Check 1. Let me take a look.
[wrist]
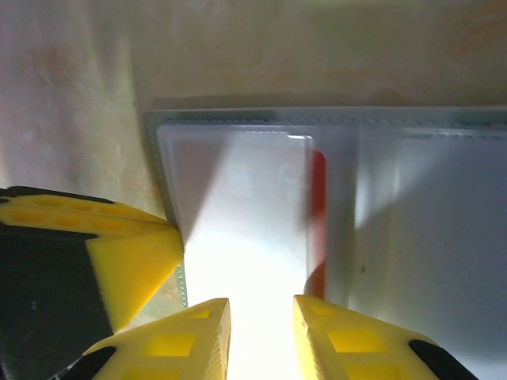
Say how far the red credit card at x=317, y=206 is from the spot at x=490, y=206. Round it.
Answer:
4 cm.
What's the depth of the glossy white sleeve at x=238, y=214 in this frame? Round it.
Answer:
11 cm.
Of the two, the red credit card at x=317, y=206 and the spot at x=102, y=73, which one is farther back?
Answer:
The spot at x=102, y=73.
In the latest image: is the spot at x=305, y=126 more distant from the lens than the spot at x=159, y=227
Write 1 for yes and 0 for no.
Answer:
0
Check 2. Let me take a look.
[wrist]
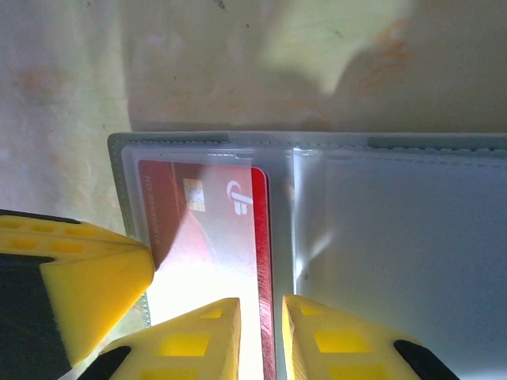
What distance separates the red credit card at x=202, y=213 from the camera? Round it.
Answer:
10 cm.
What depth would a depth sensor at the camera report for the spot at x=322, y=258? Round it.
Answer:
8 cm.
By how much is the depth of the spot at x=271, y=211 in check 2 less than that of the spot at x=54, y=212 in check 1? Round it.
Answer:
2 cm.
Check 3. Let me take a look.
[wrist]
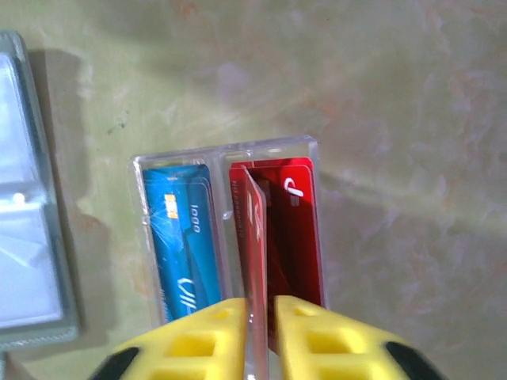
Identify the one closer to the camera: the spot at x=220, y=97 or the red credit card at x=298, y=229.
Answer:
The red credit card at x=298, y=229.
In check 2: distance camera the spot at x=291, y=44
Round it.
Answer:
8 cm.
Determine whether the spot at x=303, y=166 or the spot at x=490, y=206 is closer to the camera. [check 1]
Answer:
The spot at x=490, y=206.
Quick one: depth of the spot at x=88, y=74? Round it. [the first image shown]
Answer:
14 cm.
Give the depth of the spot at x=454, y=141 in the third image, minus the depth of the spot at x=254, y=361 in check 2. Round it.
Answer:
7 cm.
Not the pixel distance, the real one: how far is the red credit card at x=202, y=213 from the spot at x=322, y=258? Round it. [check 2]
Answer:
4 cm.
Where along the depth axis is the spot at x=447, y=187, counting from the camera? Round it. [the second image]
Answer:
6 cm.
